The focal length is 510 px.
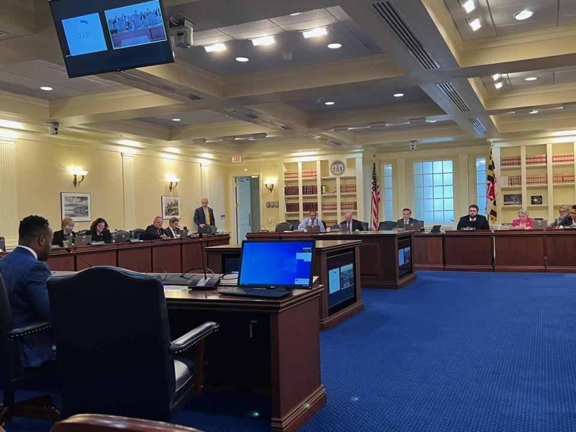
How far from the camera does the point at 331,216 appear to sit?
14.5m

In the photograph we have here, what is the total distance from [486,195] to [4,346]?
11921mm

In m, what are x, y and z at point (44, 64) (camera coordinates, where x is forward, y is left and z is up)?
(6.67, 3.19, 1.99)

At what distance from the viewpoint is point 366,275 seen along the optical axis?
828 cm

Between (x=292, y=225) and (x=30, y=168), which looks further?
(x=292, y=225)

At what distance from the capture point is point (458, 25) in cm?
577

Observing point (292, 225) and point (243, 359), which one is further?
point (292, 225)

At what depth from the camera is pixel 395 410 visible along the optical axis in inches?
128

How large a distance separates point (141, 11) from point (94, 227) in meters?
6.49

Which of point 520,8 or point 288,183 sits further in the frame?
point 288,183

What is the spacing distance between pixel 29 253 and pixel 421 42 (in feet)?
14.1

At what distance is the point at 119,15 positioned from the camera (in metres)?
3.51

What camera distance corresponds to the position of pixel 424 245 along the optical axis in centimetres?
1058

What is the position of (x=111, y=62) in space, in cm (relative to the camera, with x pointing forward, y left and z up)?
(369, 128, 112)

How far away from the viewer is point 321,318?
551 cm

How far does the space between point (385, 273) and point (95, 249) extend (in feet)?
15.2

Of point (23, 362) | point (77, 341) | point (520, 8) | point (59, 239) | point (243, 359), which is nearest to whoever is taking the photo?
point (77, 341)

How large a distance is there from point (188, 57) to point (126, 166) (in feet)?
18.4

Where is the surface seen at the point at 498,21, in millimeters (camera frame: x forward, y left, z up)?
(5766, -2384, 2201)

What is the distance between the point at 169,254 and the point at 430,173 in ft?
25.7

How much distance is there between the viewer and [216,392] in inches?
142

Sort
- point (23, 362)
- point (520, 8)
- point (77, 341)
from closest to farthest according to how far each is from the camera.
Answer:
point (77, 341) < point (23, 362) < point (520, 8)

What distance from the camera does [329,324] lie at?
18.2 ft
